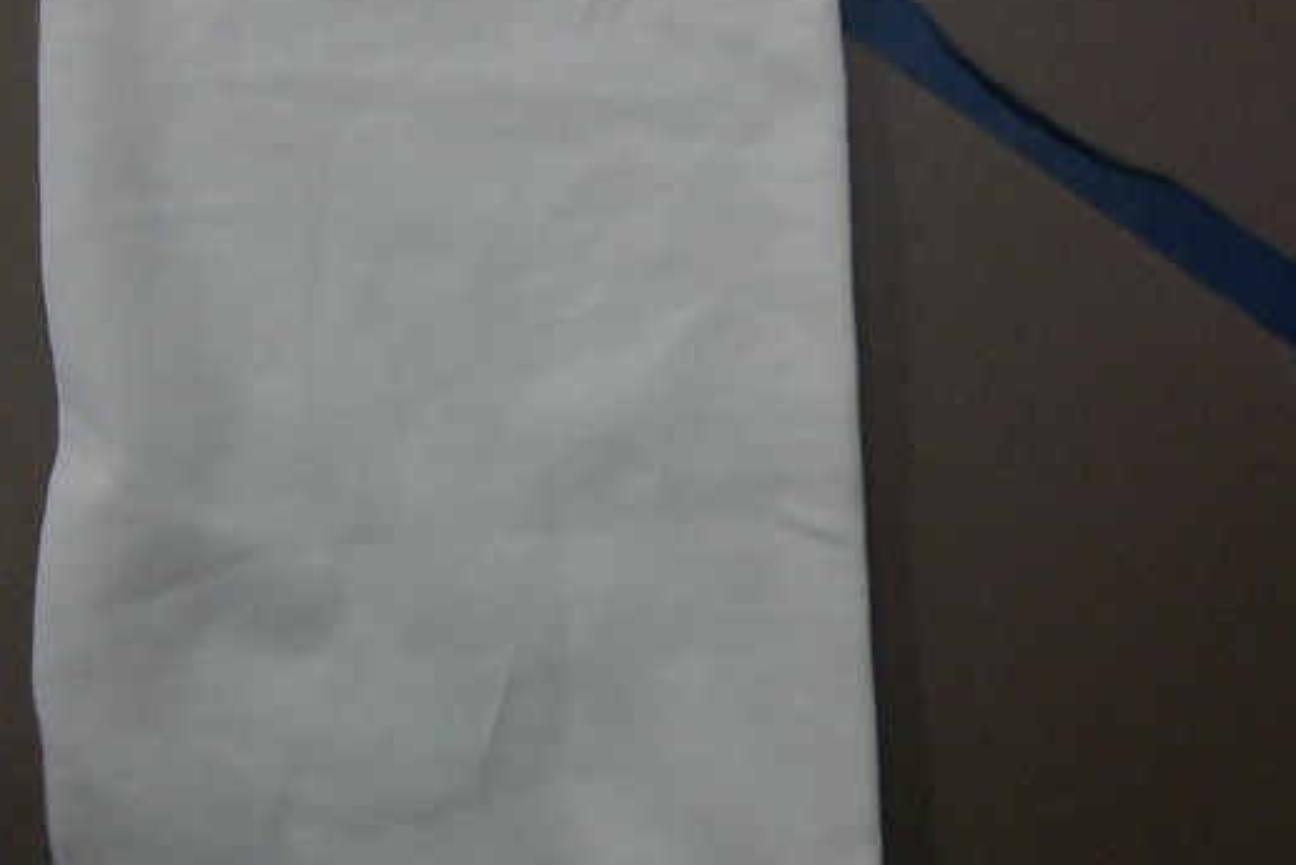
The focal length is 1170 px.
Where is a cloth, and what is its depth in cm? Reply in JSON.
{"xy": [454, 635], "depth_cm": 16.5}
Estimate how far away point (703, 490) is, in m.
0.163
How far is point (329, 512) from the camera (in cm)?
17.0
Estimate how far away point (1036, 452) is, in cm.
16.1
